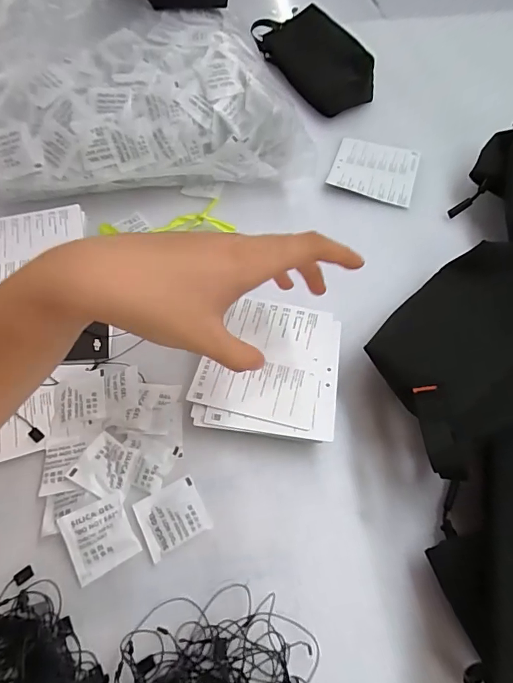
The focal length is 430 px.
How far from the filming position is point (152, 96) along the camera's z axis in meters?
0.418

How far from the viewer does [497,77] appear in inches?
30.35

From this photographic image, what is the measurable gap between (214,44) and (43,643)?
0.532 meters

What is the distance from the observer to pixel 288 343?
33.7cm

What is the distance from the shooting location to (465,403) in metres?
0.267

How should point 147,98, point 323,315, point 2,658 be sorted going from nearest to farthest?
1. point 2,658
2. point 323,315
3. point 147,98

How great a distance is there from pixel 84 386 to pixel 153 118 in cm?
26.5

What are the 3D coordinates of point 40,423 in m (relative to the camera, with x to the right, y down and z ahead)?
(-0.160, 0.061, 0.319)

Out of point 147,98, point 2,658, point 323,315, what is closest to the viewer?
point 2,658

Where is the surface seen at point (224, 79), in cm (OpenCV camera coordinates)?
(-3.2, -26.4, 43.2)

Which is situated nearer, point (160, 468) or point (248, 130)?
point (160, 468)

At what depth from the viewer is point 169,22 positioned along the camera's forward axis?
45.8 cm

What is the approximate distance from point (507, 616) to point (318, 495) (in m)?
0.120

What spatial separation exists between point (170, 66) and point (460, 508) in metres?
0.467

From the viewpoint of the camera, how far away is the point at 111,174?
0.419 metres

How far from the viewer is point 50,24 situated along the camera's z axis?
45.1 cm

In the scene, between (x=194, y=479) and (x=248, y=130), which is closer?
(x=194, y=479)

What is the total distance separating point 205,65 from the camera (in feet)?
1.425

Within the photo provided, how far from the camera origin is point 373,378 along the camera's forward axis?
0.340m

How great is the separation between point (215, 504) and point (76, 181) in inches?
12.89

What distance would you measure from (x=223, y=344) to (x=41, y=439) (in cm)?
17.6

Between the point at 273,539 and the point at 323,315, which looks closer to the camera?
the point at 273,539

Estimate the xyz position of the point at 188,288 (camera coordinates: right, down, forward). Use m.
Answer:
(-0.033, -0.026, 0.210)
